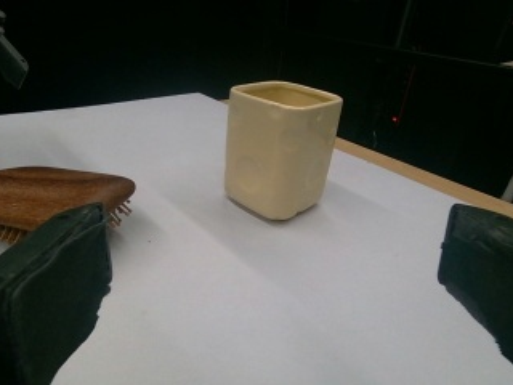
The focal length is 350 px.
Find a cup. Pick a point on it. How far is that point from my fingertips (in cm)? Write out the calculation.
Where the fingertips would meet: at (270, 219), depth: about 11.2 cm
Cup: at (281, 148), depth: about 28.0 cm
Ahead = object depth - fingertip depth = 28.0 - 11.2 = 16.8 cm
Right of the fingertips: about 2.2 cm
Down from the fingertips: about -4.5 cm
Total distance = sqrt(ahead^2 + right^2 + down^2) = sqrt(16.8^2 + 2.2^2 + (-4.5)^2) = 17.5 cm
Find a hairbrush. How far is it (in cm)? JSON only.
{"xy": [40, 196], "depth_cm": 24.1}
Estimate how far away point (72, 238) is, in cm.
7.0
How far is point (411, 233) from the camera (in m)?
0.32
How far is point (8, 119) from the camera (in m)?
0.49
